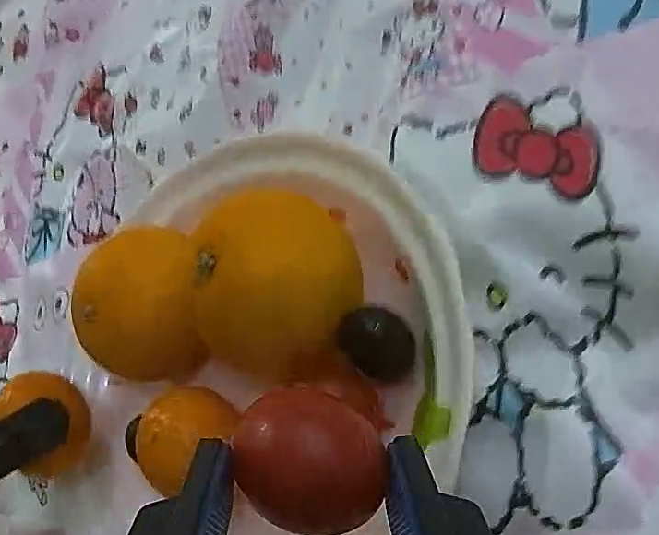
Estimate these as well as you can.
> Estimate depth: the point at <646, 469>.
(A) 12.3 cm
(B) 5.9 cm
A
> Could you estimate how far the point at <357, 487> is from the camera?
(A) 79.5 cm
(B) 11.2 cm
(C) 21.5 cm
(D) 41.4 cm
B
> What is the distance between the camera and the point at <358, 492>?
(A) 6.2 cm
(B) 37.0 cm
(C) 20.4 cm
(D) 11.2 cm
D
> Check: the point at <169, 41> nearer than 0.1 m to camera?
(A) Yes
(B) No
B
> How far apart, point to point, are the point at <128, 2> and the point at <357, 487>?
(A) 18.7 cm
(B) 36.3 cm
B
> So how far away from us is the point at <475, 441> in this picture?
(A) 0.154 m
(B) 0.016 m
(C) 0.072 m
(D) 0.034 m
A
